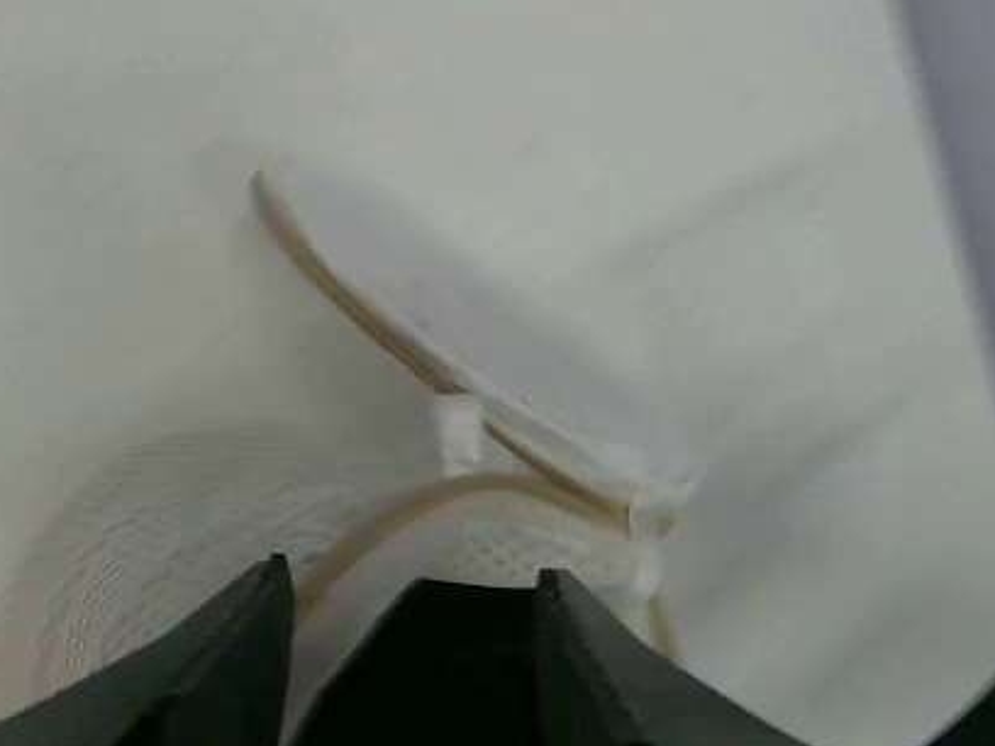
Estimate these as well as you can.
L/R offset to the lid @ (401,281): 0.015 metres left
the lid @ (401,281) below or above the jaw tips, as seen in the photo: above
